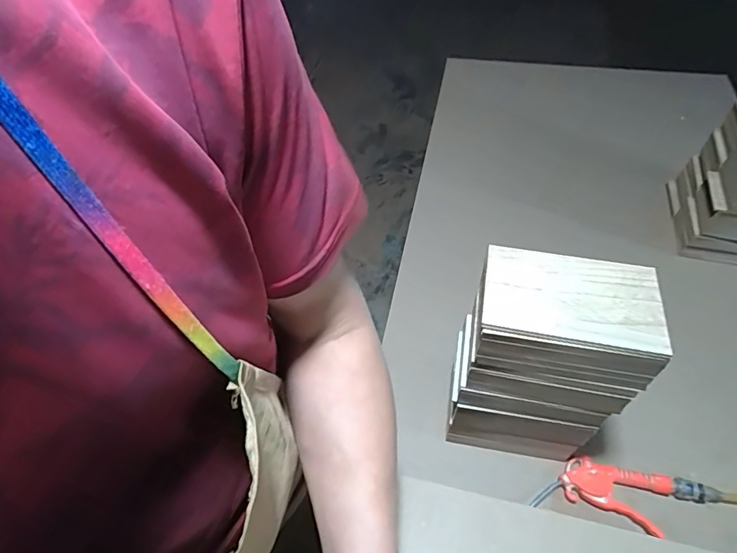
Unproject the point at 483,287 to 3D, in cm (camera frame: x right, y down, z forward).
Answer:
(11.2, 1.1, 43.6)

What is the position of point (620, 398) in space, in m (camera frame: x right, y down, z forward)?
(0.254, 0.123, 0.454)

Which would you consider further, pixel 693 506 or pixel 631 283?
pixel 693 506

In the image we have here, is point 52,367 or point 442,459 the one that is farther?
point 442,459

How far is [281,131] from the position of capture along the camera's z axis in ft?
0.720

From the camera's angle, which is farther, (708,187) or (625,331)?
(708,187)

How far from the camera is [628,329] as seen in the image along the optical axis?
15.77 inches

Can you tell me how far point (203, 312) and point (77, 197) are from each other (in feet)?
0.250

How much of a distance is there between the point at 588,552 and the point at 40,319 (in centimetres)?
49.3

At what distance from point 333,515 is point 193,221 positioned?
0.252 metres

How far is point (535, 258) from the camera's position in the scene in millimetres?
455

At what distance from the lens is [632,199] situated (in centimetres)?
116.5

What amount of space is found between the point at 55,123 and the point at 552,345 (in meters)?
0.391

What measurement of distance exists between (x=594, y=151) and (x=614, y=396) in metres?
0.934

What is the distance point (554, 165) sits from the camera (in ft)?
4.073

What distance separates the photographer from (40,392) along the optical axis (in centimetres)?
16.1

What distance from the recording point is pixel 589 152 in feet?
3.926

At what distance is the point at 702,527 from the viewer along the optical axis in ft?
1.884

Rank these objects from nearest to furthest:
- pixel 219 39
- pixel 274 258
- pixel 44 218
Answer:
pixel 44 218
pixel 219 39
pixel 274 258

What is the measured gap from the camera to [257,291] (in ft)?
0.818

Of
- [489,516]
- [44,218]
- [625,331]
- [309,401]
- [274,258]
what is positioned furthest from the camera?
[489,516]

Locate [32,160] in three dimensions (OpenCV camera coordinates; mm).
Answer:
(-101, -35, 135)

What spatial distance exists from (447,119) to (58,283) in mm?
1348
